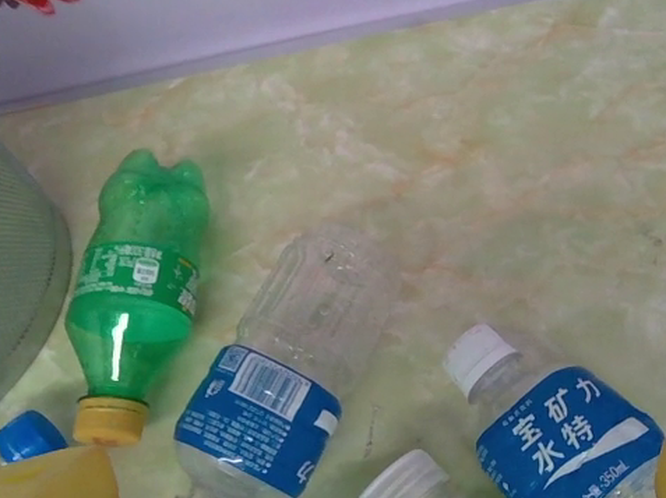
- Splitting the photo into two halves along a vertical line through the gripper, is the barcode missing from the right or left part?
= right
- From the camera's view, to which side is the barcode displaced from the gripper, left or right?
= left
